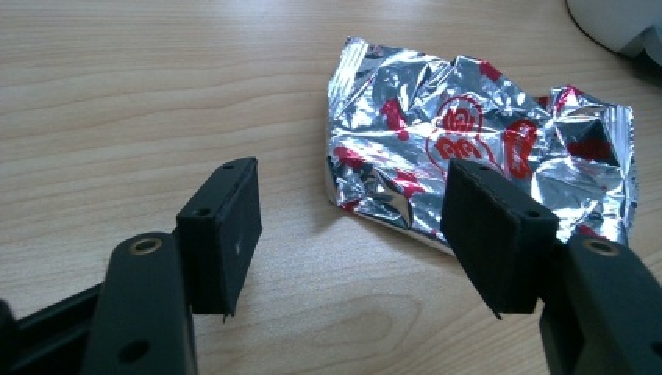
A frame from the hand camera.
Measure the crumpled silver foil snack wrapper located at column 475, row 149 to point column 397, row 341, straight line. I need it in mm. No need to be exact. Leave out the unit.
96

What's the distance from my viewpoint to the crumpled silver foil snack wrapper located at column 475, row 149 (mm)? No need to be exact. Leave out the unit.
164

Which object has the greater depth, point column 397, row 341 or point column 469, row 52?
point column 469, row 52

